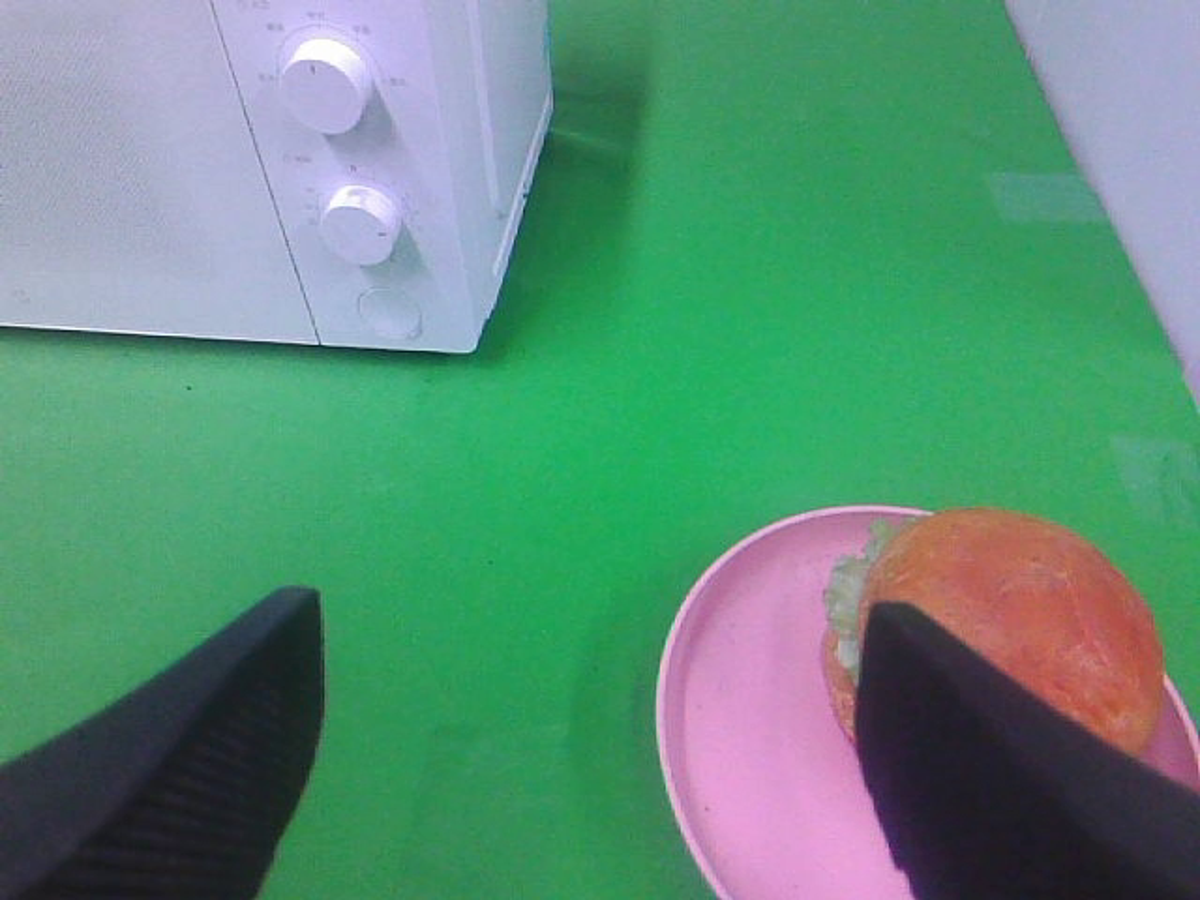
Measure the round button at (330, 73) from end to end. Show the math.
Actual size ≈ 3.8 cm
Edges: (305, 125), (345, 46)
Apparent size = √((345 - 305)² + (125 - 46)²) = 89 px
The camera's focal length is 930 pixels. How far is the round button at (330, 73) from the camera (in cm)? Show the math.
Depth = focal length · actual size / apparent size = 930 · 3.8 / 89 = 39.7 cm
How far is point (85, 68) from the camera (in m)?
0.427
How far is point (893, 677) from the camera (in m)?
0.108
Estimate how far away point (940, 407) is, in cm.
52.5
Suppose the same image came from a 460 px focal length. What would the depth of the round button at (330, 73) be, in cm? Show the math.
Depth = focal length · actual size / apparent size = 460 · 3.8 / 89 = 19.6 cm
